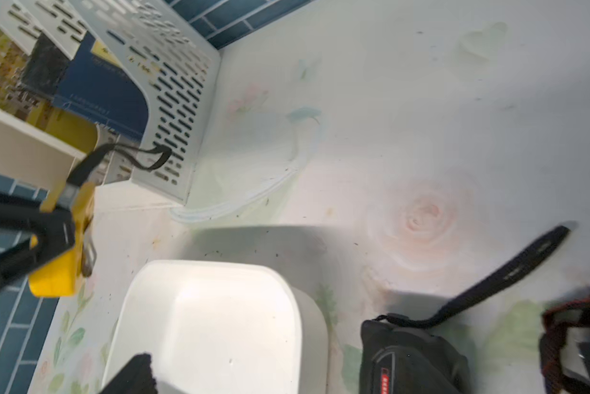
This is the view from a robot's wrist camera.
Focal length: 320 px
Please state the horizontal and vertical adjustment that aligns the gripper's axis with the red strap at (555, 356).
Right: 16.1 cm, down: 7.4 cm.
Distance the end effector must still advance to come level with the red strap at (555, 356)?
Around 5.9 cm.
